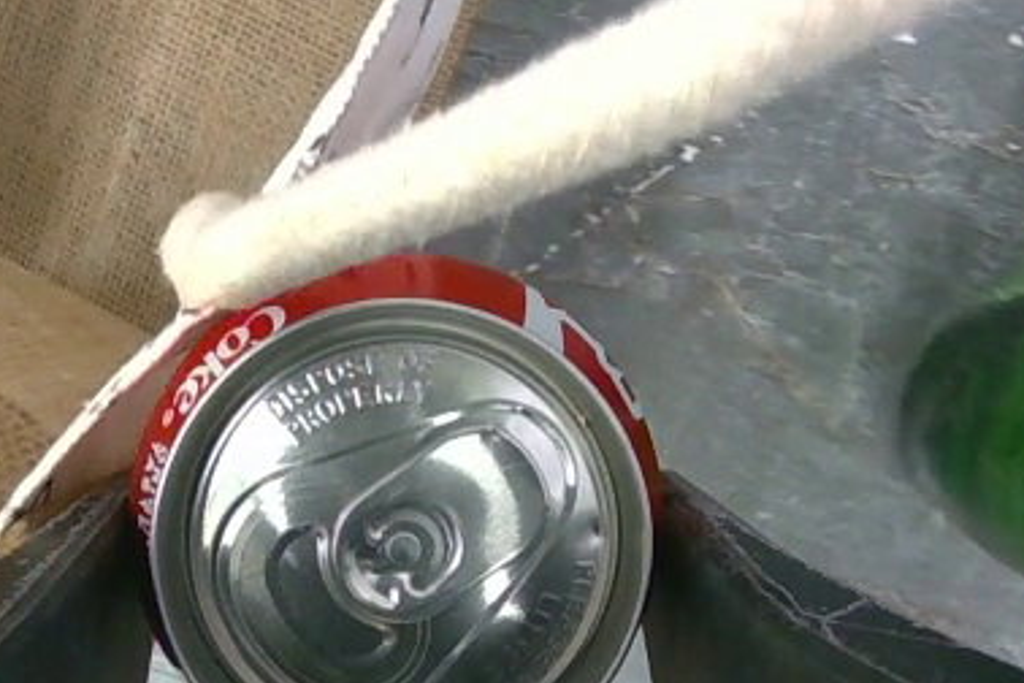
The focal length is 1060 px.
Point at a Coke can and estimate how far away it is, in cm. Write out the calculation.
Pixel: (394, 481)
Edges: (154, 589), (653, 464)
Span in the image = √((653 − 154)² + (589 − 464)²) = 514 px
Real span ≈ 5.8 cm
Distance = focal length × real span ÷ span in the image = 1060 × 5.8 ÷ 514 = 12.0 cm
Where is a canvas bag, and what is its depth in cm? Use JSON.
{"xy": [201, 4], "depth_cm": 26.6}
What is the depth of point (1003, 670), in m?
0.08
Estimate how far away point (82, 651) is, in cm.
10.7
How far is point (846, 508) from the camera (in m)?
0.27
